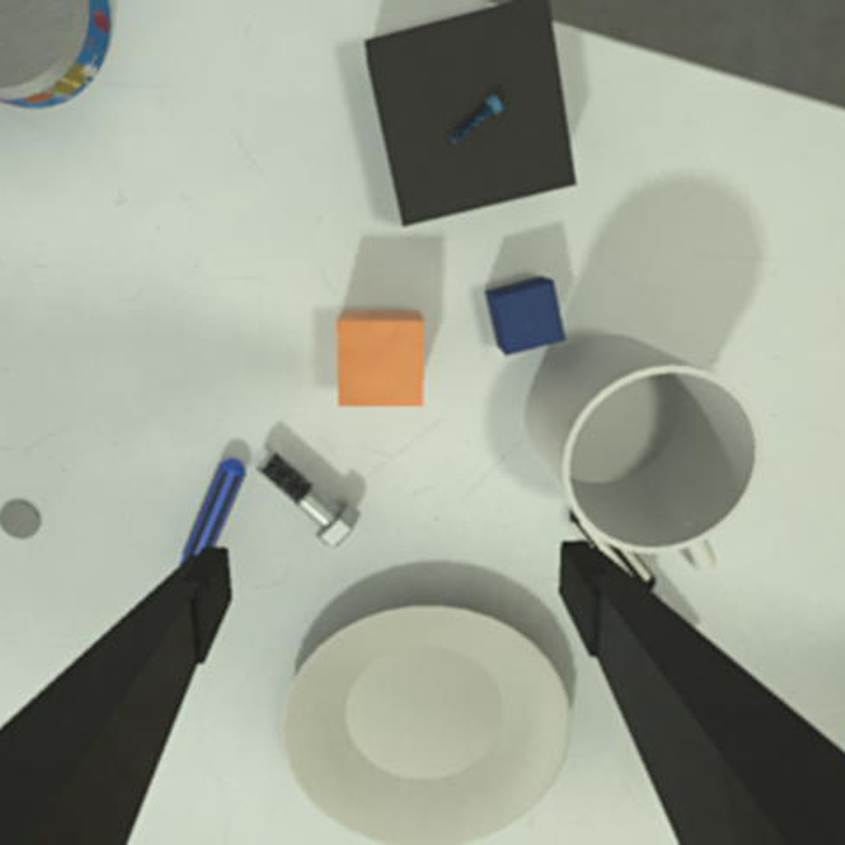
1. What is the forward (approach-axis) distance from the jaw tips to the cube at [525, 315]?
20.2 centimetres
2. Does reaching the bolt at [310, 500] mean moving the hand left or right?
Left
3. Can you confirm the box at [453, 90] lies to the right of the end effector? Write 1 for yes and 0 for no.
1
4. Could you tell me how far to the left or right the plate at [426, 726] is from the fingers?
2.4 centimetres right
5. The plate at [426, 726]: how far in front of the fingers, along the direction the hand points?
23.5 centimetres
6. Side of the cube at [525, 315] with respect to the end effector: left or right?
Right
